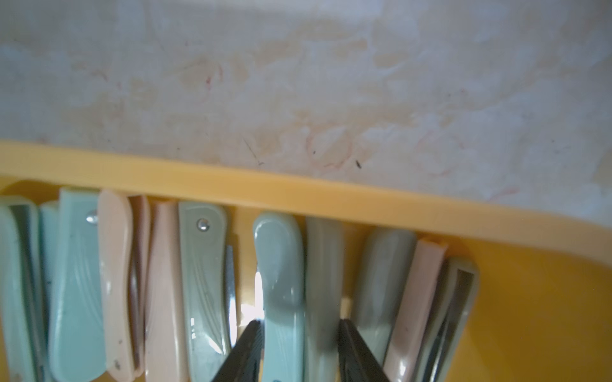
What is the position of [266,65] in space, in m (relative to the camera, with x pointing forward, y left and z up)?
(0.092, 0.015, 0.053)

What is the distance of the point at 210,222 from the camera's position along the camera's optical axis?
91mm

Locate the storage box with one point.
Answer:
[297,188]

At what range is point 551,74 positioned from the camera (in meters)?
0.087

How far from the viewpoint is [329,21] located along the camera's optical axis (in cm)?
8.8

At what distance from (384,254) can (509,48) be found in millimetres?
92

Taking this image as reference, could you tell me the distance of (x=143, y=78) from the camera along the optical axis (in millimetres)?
96

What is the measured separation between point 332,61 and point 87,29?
10.7 cm

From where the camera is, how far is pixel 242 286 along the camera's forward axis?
0.348ft

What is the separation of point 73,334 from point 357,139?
0.153m

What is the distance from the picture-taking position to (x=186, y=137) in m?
0.099

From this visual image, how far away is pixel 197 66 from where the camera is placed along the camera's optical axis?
9.3 cm

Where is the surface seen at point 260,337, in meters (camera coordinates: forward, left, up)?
(0.089, 0.017, -0.054)

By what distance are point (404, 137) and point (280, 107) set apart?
5.6 centimetres

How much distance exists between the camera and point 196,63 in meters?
0.093
